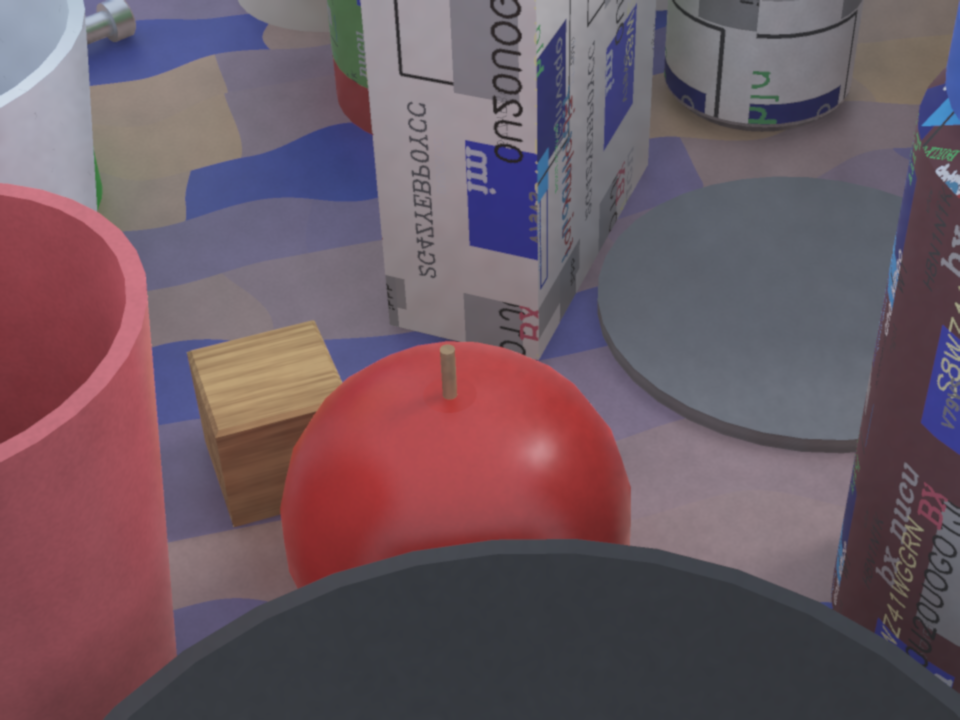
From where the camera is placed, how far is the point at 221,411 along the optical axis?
30.3cm

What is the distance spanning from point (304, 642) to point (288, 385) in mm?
86

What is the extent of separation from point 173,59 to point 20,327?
0.229 metres

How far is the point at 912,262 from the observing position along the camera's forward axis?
0.743 ft

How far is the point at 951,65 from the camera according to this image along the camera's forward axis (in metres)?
0.214

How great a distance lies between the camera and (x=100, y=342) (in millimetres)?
245

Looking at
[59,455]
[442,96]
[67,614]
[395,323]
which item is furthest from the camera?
[395,323]

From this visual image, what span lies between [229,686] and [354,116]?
236 mm

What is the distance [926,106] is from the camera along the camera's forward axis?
0.225 metres

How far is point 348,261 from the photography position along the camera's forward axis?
0.385 m

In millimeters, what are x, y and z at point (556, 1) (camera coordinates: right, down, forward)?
(15, -72, 305)

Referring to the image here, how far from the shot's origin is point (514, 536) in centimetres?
24.8

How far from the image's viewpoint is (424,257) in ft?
1.136

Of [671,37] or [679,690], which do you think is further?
[671,37]

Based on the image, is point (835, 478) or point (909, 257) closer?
point (909, 257)

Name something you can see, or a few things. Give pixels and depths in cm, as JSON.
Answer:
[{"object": "coaster", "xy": [755, 306], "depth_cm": 36.0}]

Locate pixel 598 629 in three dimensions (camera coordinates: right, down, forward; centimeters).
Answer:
(1.9, 4.3, 24.1)

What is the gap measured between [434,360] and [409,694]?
5.9cm
